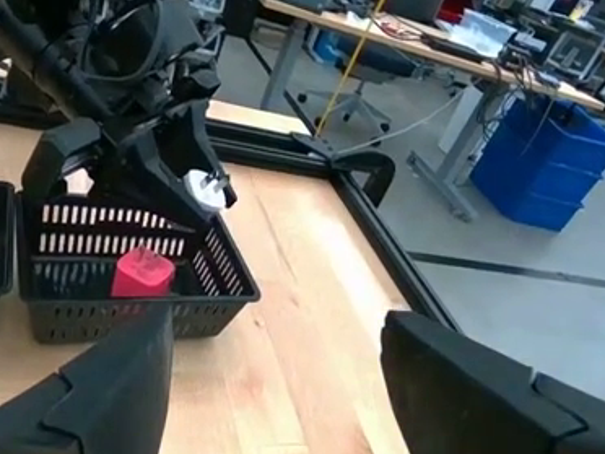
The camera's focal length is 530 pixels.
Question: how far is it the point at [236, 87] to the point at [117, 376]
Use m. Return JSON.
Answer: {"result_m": 3.106}

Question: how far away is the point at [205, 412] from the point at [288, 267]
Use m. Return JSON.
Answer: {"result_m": 0.186}

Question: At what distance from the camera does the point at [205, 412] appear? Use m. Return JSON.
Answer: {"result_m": 0.320}

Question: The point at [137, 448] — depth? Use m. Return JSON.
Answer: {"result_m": 0.076}

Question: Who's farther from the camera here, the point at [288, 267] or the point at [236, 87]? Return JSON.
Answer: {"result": "point at [236, 87]"}

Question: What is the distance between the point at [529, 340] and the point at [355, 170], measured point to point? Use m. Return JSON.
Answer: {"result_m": 1.772}

